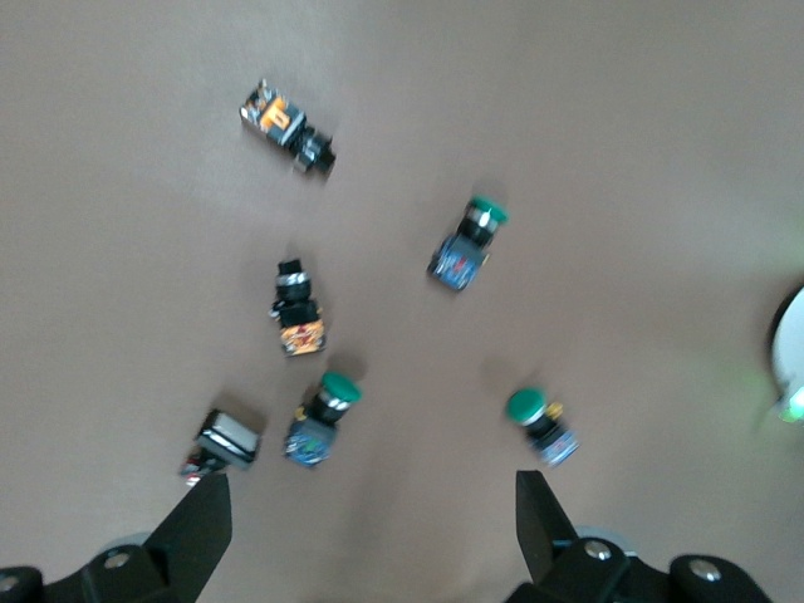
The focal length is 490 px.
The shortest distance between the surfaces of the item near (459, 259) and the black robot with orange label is 4.3 in.
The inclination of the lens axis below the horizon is 73°.
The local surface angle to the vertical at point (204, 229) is 90°.
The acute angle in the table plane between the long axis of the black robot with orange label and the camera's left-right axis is 39°.
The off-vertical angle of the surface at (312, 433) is 83°.
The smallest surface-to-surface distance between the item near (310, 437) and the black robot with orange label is 6.4 in.
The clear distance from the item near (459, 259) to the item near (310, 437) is 4.5 in.
